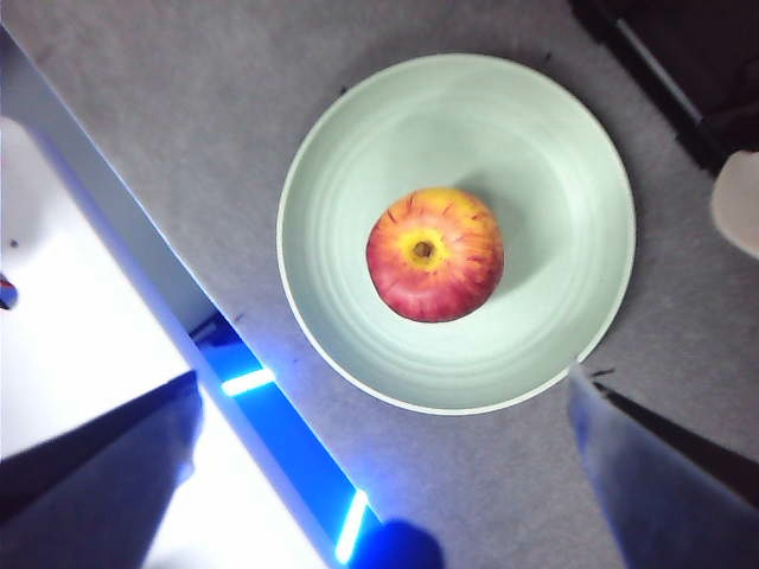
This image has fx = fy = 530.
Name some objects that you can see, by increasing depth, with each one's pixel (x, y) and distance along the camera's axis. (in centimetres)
red apple: [437, 255]; 25.6 cm
light green plate: [505, 133]; 30.1 cm

